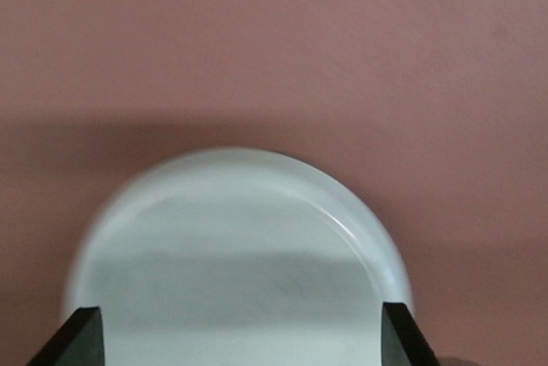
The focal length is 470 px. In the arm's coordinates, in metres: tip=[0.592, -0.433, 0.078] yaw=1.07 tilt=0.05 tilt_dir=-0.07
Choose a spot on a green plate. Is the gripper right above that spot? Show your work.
Green plate: pixel (233, 252)
Spot straight below the gripper: (250, 239)
Error right in the image ≈ -0.009 m
Error up in the image ≈ -0.007 m
Image right, in the arm's axes = (cos(yaw), sin(yaw)) = (cos(1.07), sin(1.07)) = (0.480, 0.877)
Image up, in the arm's axes = (-sin(yaw), cos(yaw)) = (-0.877, 0.480)
Move = error right * image right + error up * image up = -0.009 * (0.480, 0.877) + (-0.007) * (-0.877, 0.480) = (0.002, -0.011) m
New position = tip + move = (0.592, -0.433) + (0.002, -0.011) = (0.594, -0.444) m
Length of the move = sqrt(0.002^2 + (-0.011)^2) = 0.011 m
Lined up (within 0.02 m)? 0.011 < 0.02, so yes
